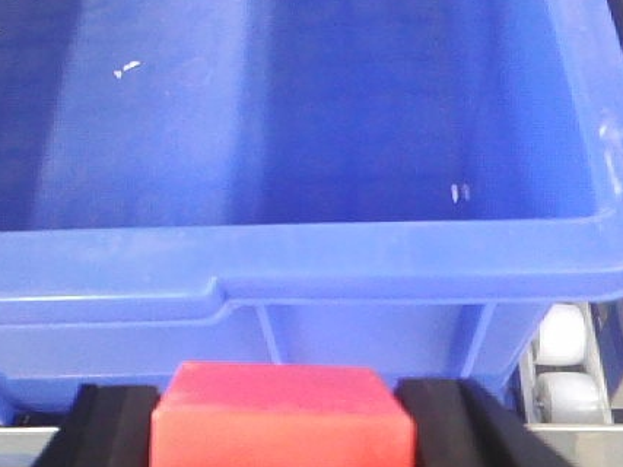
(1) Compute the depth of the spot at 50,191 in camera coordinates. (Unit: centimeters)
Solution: 42.1 cm.
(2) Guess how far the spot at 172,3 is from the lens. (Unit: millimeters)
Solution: 500 mm.
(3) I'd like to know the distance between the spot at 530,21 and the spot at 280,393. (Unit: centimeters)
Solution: 20.0 cm.
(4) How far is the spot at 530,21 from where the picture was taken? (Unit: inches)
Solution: 10.1 in.
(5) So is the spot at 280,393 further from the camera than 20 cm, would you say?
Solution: No.
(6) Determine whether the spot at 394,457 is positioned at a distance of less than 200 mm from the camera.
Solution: Yes.
